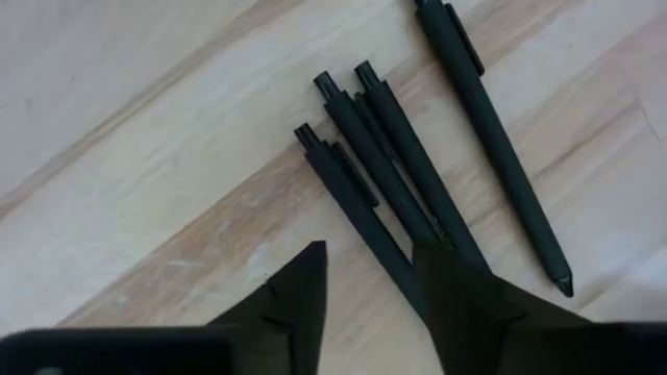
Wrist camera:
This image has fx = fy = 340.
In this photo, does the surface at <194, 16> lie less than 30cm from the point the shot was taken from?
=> Yes
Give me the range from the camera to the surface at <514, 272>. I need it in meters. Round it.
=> 0.15m
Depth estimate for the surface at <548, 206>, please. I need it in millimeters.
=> 149mm
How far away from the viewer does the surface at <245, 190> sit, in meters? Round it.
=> 0.13m
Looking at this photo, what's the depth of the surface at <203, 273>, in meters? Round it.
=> 0.13m
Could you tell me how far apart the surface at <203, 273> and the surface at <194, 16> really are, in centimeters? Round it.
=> 10cm
